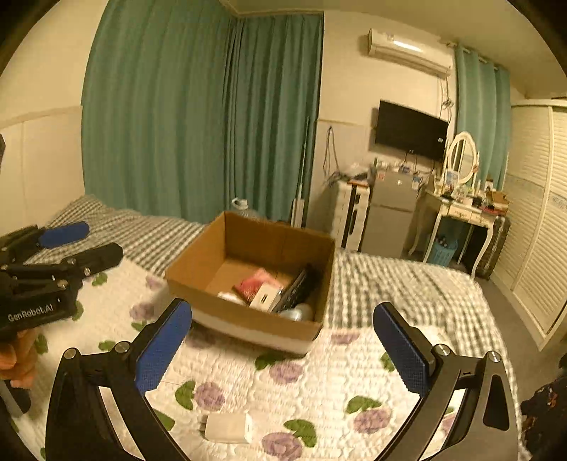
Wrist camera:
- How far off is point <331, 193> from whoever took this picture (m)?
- The camera is 2.067 m from point <331, 193>.
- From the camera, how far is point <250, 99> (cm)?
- It's about 185.8 cm away.
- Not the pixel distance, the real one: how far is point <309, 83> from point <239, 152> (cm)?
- Best guess: 100.6 cm.
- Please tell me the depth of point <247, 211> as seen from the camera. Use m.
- That's 1.647 m.
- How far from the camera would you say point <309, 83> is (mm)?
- I'd estimate 1711 mm.
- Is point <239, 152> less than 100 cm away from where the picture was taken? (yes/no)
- no
